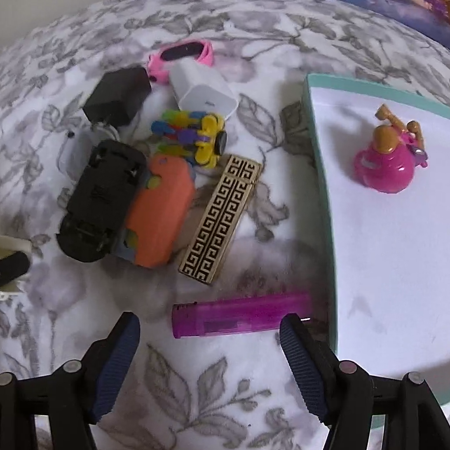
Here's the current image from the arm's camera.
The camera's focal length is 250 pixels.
If a vertical line swept across the image from left to right, which would it hit last: the lighter or the toy car?

the lighter

Cropping slivers off the image's upper edge, which object is lost sooner, the lighter or the toy car?

the toy car

Which direction, right or left, in the image should the lighter be carried to place it onto the toy car?

left

Reading the photo as a north-up map, which of the toy car or the lighter would you reach first when walking in from its northern edge?

the toy car

